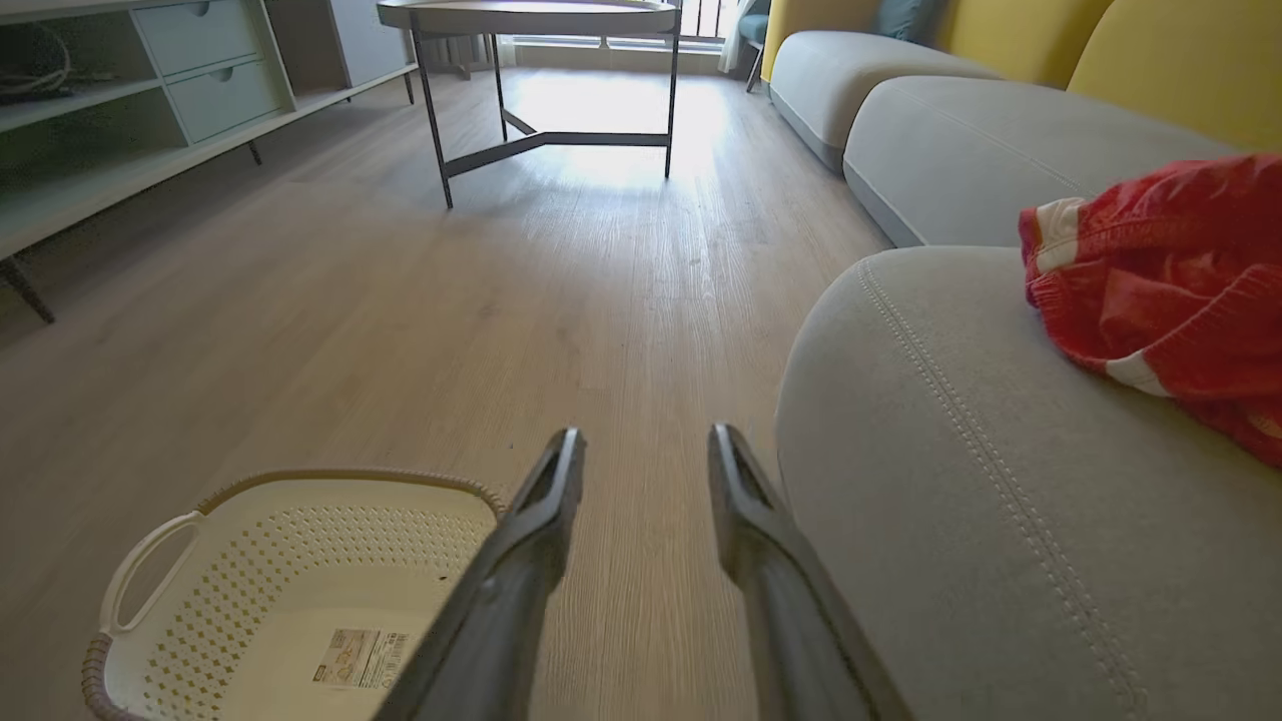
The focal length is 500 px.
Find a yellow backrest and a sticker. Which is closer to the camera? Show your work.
Yellow backrest: pixel (1182, 58), depth ≈ 99.8 cm
Sticker: pixel (363, 657), depth ≈ 47.2 cm
Compare the depths: 47.2 < 99.8
Closer to the camera: sticker
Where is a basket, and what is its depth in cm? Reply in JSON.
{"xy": [277, 627], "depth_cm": 48.9}
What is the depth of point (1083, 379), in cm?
27.7
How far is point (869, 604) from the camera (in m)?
0.328
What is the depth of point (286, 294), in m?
1.020
